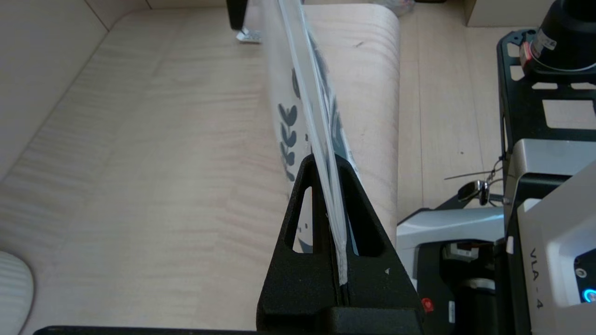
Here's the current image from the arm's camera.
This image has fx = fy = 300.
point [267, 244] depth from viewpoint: 220 mm.
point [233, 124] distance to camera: 278 mm.
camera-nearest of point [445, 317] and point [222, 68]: Point [222, 68].
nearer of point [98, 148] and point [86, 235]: Point [86, 235].
